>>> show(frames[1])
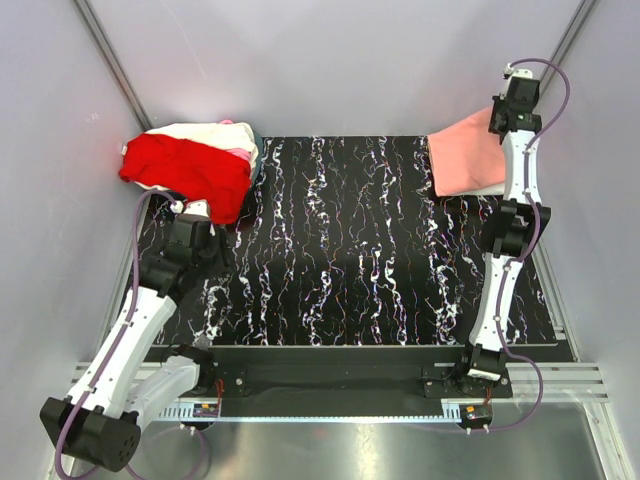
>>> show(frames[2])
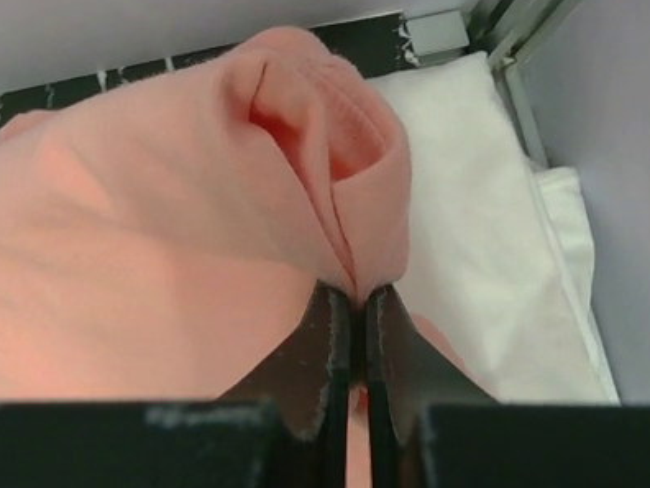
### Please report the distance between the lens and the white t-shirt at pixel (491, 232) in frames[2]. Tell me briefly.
It's roughly 12.0 inches from the lens.

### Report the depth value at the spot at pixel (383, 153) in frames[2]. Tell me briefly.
About 5.4 inches.

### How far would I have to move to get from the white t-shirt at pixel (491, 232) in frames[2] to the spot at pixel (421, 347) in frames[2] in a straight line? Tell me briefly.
approx 8.5 inches

